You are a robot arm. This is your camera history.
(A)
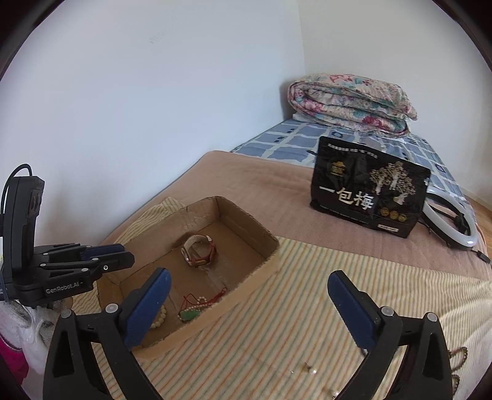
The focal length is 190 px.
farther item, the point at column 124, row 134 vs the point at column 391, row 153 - The point at column 391, row 153
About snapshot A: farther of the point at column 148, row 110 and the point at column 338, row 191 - The point at column 148, row 110
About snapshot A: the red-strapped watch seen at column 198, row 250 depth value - 31.3 centimeters
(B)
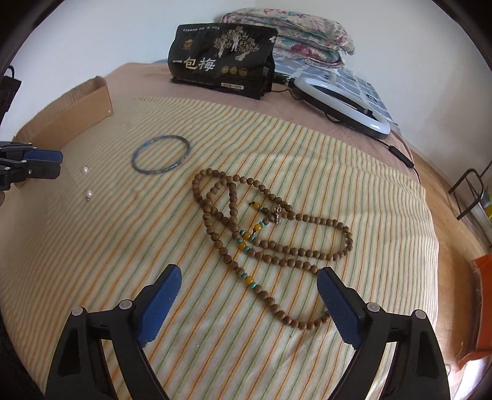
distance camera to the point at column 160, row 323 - 7.3 centimeters
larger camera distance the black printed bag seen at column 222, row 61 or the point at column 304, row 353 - The black printed bag seen at column 222, row 61
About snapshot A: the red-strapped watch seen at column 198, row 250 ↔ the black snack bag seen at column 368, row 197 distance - 32.2 centimeters
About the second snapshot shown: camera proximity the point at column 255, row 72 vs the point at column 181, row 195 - The point at column 181, row 195
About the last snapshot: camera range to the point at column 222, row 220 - 15.4 centimeters
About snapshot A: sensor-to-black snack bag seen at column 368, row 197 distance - 30.1 centimeters
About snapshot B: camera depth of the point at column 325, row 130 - 27.2 centimeters
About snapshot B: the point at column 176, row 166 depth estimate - 18.5 centimeters
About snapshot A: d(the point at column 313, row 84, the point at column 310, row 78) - 3.5 centimeters
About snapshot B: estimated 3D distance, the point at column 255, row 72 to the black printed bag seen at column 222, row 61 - 7.5 centimeters
